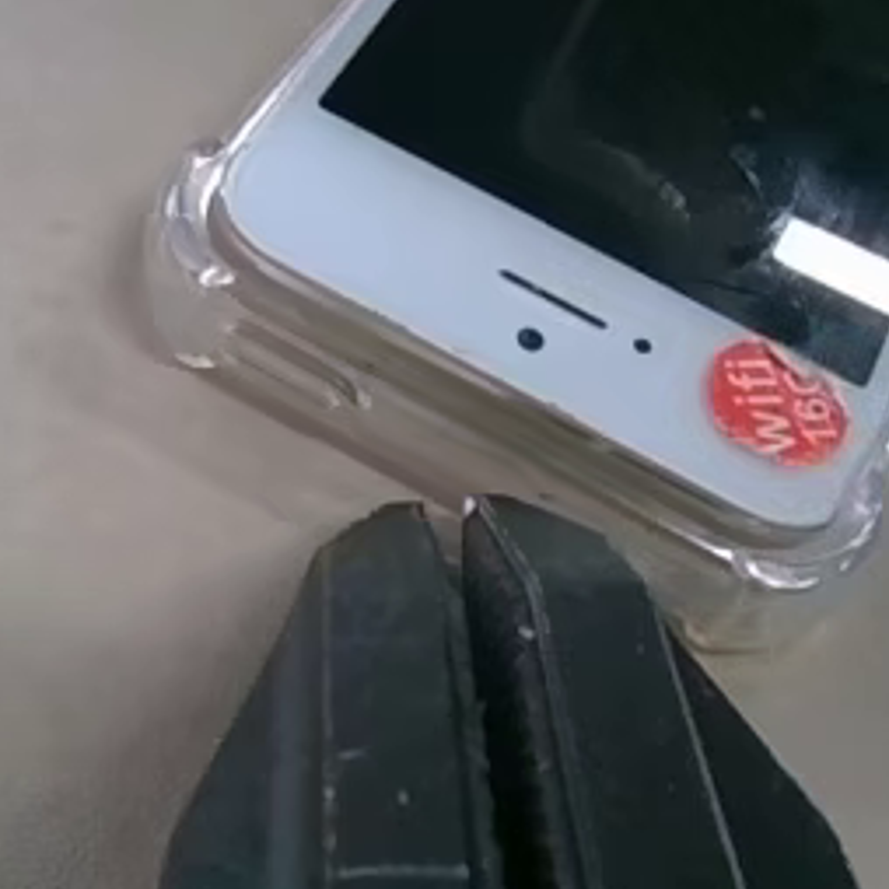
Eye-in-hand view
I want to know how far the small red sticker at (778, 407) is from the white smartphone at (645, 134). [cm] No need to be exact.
3 centimeters or so.
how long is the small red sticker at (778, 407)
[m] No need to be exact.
I'd put the small red sticker at (778, 407) at 0.01 meters.
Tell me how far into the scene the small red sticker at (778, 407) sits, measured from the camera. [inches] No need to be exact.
The depth is 4 inches.
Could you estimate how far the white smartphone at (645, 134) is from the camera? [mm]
The white smartphone at (645, 134) sits about 116 millimeters away.
